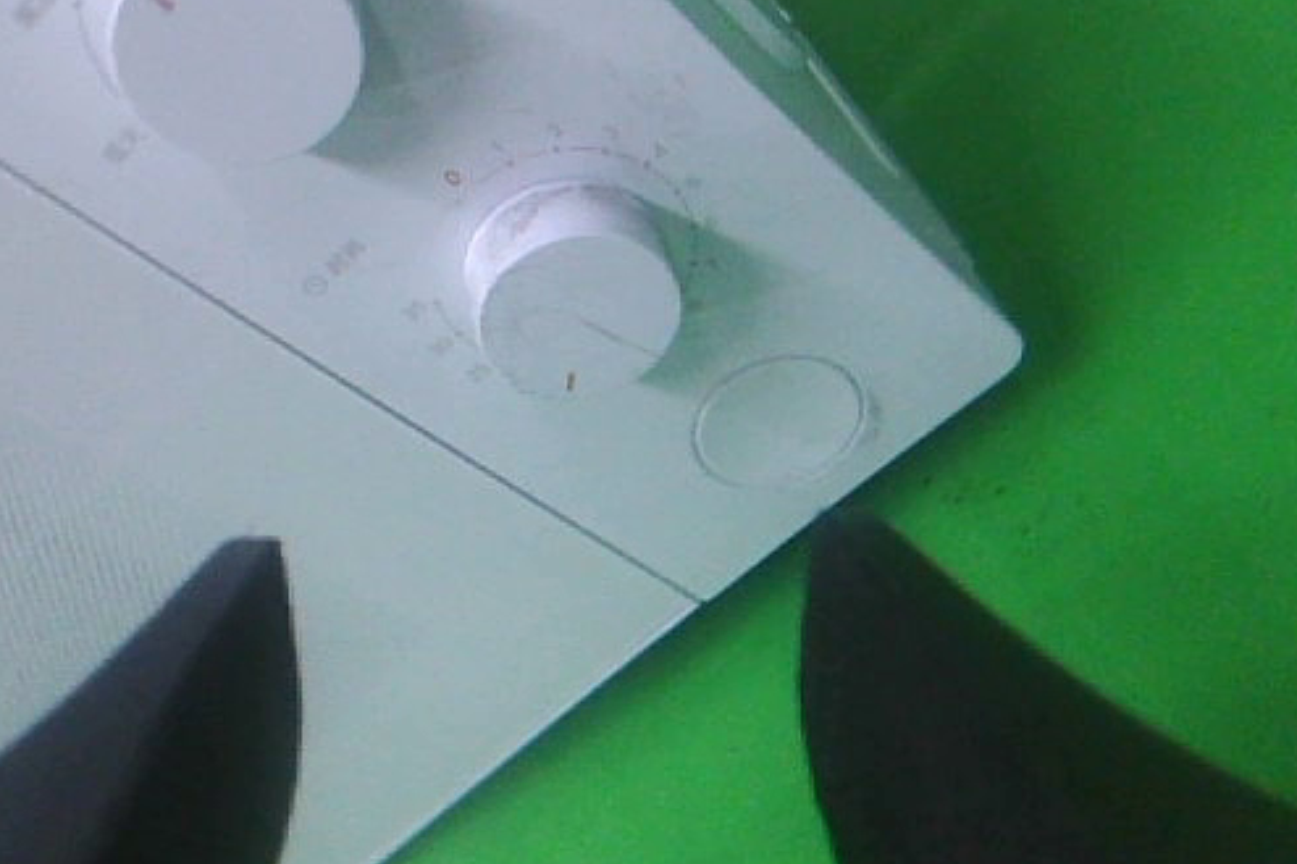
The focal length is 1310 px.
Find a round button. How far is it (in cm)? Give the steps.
Pixel: (783, 418)
Endpoints: (697, 422), (862, 422)
Apparent size = 862 - 697 = 165 px
Physical size: about 3.5 cm
Depth = focal length * physical size / apparent size = 1310 * 3.5 / 165 = 27.8 cm
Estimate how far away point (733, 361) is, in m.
0.256
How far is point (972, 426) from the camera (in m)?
0.285
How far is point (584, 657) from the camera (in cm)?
30.3
